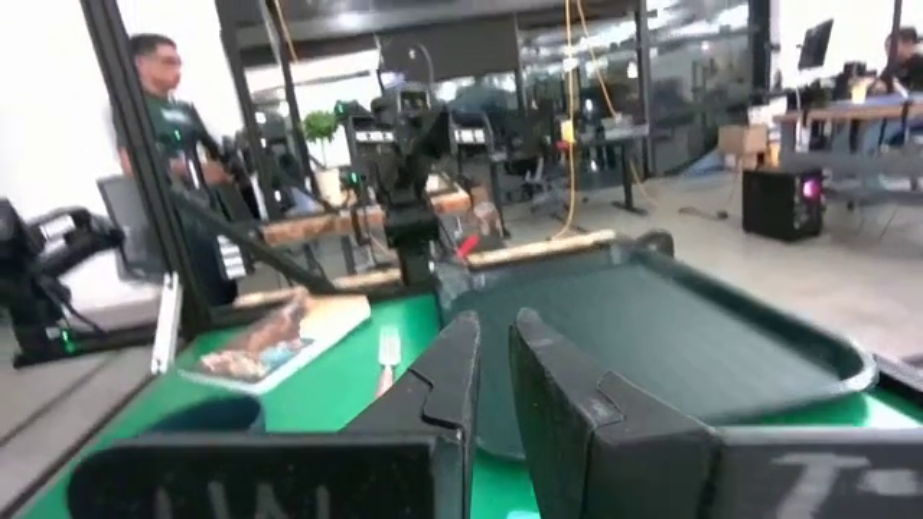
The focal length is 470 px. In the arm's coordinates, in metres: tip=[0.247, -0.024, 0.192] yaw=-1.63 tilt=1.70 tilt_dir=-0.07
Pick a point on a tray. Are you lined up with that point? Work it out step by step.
Tray: pixel (718, 353)
Where the gripper would land if lowered vertically: below the picture
Error right in the picture: about 0.215 m
Error up in the picture: about 0.310 m
Picture right, in the arm's axes = (cos(yaw), sin(yaw)) = (cos(-1.63), sin(-1.63)) = (-0.059, -0.998)
Picture up, in the arm's axes = (-sin(yaw), cos(yaw)) = (0.998, -0.059)
Move = error right * picture right + error up * picture up = 0.215 * (-0.059, -0.998) + 0.310 * (0.998, -0.059) = (0.297, -0.233) m
Target = tip + move = (0.247, -0.024) + (0.297, -0.233) = (0.544, -0.257) m
Distance to move = sqrt(0.297^2 + (-0.233)^2) = 0.377 m
Lined up (within 0.02 m)? 0.377 >= 0.02, so no
